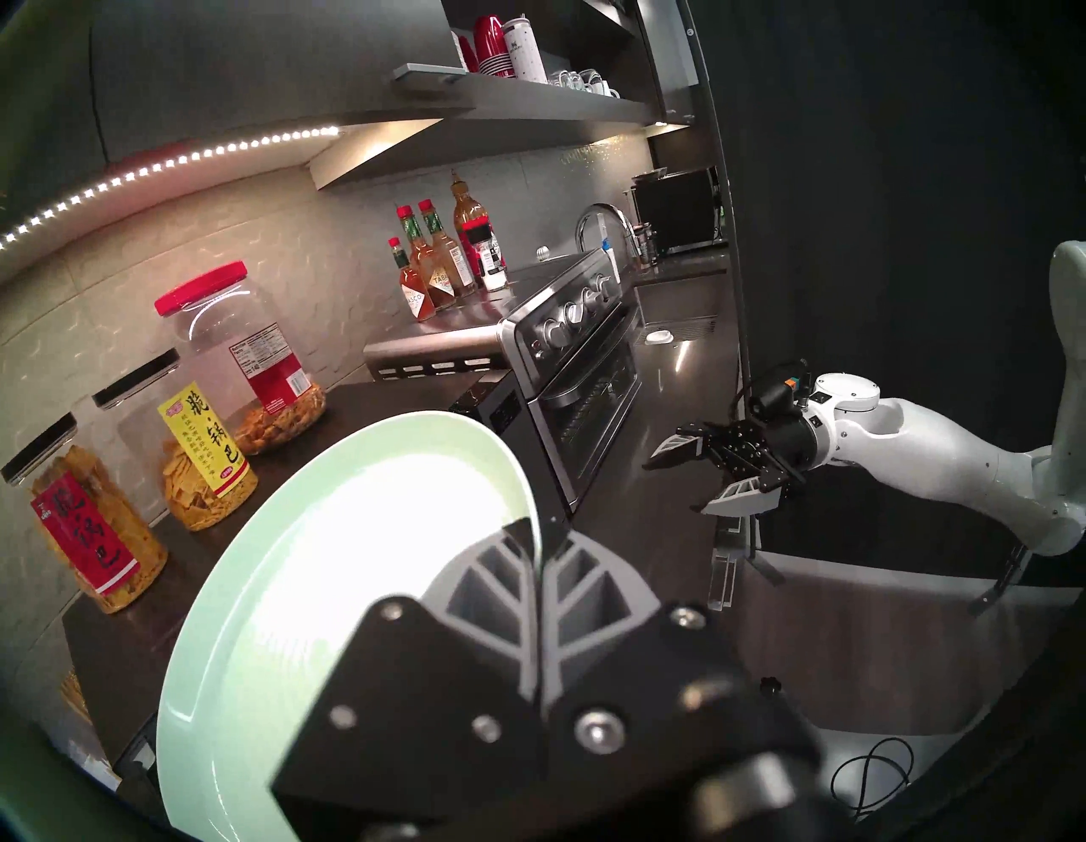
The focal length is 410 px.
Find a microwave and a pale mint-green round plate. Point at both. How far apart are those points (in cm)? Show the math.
Microwave: pixel (676, 203), depth ≈ 184.4 cm
Pale mint-green round plate: pixel (363, 527), depth ≈ 17.8 cm
Gap across the image ≈ 127.7 cm
Depth gap = 184.4 − 17.8 = 166.6 cm
Distance = √(gap across the image² + depth gap²) = √(127.7² + 166.6²) = 209.9 cm
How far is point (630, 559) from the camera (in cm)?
58.8
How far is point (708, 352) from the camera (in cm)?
106.7
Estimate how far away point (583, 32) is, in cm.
126.1
